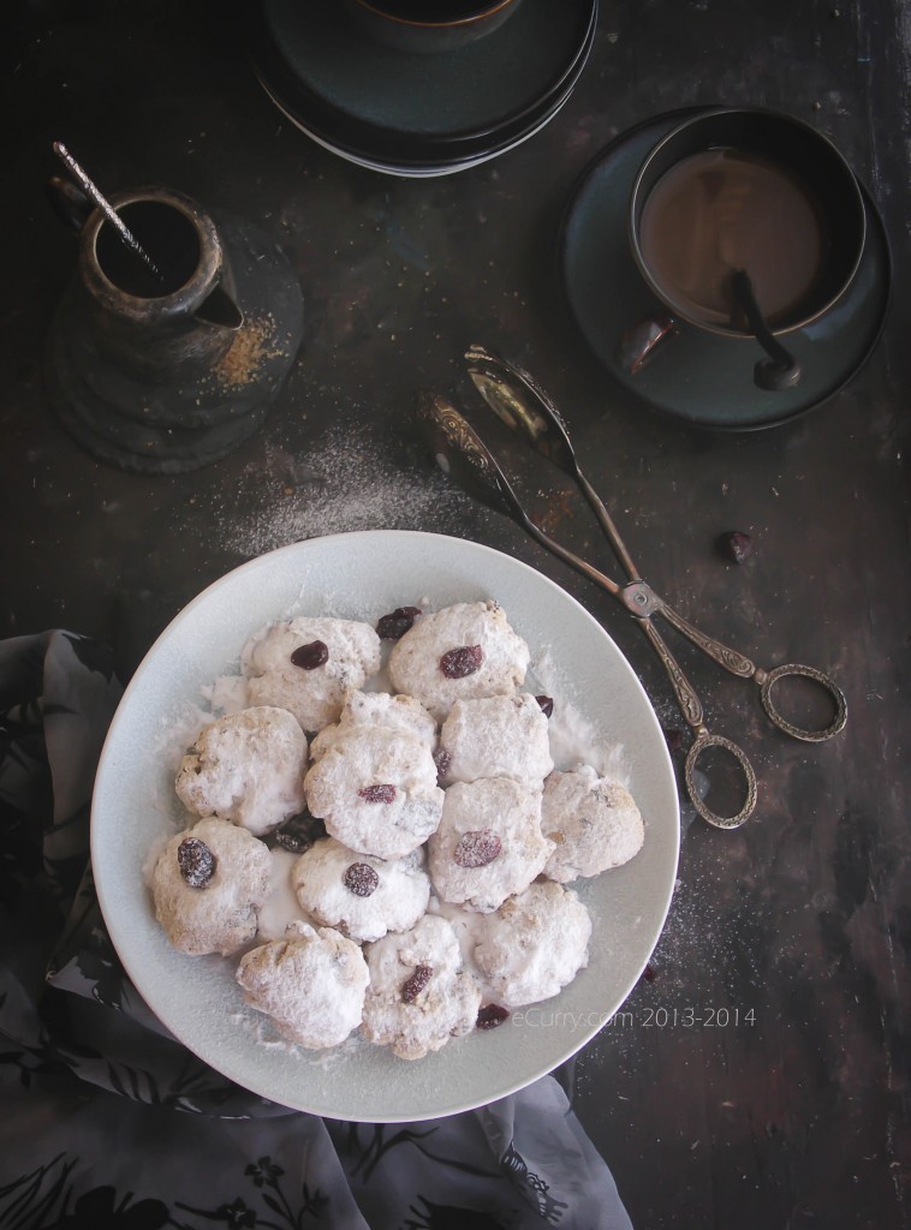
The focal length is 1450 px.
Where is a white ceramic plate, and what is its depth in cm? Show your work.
Pixel: (156, 816)
Edges: (339, 535), (412, 1116)
Span in pixels = √((412 − 339)² + (1116 − 535)²) = 586 px
Real span ≈ 24.0 cm
Distance from the camera = focal length × real span ÷ span in pixels = 1450 × 24.0 ÷ 586 = 59.4 cm
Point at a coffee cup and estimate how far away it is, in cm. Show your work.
Pixel: (743, 234)
Edges: (668, 359), (795, 118)
Span in pixels = √((795 − 668)² + (359 − 118)²) = 272 px
Real span ≈ 12.2 cm
Distance from the camera = focal length × real span ÷ span in pixels = 1450 × 12.2 ÷ 272 = 65.0 cm
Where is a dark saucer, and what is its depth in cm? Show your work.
Pixel: (697, 353)
Edges: (561, 236), (845, 382)
Span in pixels = √((845 − 561)² + (382 − 236)²) = 319 px
Real span ≈ 14.6 cm
Distance from the camera = focal length × real span ÷ span in pixels = 1450 × 14.6 ÷ 319 = 66.4 cm
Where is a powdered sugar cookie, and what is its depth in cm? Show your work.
Pixel: (418, 990)
Edges: (409, 1058), (430, 914)
Span in pixels = √((430 − 409)² + (1058 − 914)²) = 146 px
Real span ≈ 5.7 cm
Distance from the camera = focal length × real span ÷ span in pixels = 1450 × 5.7 ÷ 146 = 56.6 cm
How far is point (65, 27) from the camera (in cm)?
69.8
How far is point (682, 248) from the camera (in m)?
0.655
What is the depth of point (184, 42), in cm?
70.0
